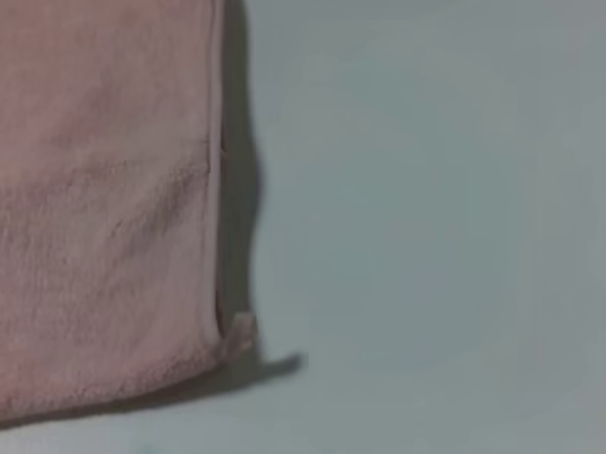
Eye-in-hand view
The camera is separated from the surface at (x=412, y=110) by 20.0 inches.
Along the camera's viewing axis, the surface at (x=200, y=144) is 18.7 inches out.
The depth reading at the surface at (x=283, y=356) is 16.9 inches.
